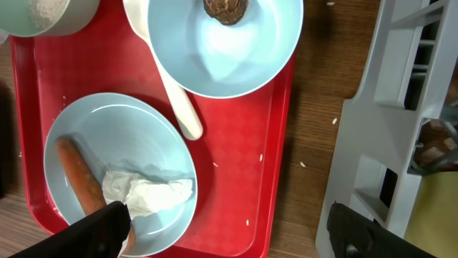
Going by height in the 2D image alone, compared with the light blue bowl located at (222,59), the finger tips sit lower.
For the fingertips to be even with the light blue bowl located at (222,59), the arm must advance 15.6cm.
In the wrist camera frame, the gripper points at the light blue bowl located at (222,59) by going up.
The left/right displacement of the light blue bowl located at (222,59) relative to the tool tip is 0.5cm to the left.
